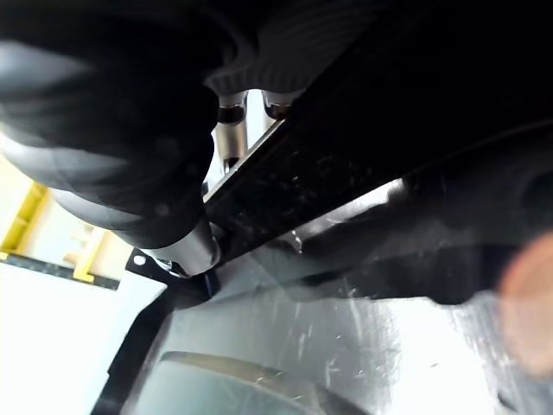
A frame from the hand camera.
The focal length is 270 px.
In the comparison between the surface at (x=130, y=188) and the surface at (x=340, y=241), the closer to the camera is the surface at (x=130, y=188).
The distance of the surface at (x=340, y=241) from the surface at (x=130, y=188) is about eight centimetres.
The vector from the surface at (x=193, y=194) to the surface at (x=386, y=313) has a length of seven centimetres.
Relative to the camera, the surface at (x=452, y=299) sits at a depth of seven centimetres.
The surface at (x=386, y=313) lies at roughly eight centimetres from the camera.
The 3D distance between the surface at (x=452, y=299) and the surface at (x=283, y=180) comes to six centimetres.
